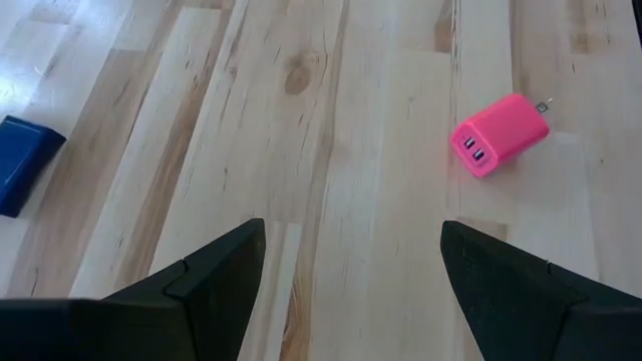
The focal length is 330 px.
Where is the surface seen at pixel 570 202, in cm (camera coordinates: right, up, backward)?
(15.6, -1.2, -20.2)

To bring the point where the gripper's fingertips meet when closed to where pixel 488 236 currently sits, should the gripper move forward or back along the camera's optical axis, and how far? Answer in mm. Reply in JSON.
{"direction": "back", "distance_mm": 19}

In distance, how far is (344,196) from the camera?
0.209m

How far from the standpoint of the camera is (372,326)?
18.2 centimetres

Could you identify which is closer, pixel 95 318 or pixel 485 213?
pixel 95 318

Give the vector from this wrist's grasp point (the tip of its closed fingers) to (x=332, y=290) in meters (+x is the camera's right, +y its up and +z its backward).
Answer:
(-0.005, -0.044, -0.080)

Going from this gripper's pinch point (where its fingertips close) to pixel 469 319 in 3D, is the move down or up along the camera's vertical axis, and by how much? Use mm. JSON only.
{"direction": "down", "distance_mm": 19}

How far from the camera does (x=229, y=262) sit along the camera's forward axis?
0.076 meters

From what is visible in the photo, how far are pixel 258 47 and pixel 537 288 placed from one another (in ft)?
0.799

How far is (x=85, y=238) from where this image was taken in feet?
0.670

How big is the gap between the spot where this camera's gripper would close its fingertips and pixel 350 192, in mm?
101

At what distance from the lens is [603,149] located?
0.700ft

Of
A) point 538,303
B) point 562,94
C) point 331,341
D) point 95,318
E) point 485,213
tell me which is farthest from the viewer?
point 562,94

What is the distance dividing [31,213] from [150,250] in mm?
88

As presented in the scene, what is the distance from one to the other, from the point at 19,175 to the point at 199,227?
0.393 ft

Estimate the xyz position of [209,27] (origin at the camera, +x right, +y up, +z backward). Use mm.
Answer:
(-92, 125, -259)

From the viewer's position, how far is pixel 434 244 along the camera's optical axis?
0.645 feet

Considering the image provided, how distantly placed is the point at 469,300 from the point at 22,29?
0.371 meters

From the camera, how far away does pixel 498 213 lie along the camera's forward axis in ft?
0.661

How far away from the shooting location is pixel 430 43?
247 millimetres

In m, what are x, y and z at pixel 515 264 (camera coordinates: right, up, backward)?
(0.043, -0.018, -0.073)

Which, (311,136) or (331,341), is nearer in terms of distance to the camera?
(331,341)

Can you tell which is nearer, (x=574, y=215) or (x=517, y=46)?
(x=574, y=215)

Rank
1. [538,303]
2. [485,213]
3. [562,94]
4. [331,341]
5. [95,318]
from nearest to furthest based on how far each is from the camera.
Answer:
[95,318], [538,303], [331,341], [485,213], [562,94]

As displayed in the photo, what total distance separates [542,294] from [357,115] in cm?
18.0

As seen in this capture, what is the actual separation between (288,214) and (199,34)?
166 millimetres

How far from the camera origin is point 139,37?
25.8 centimetres
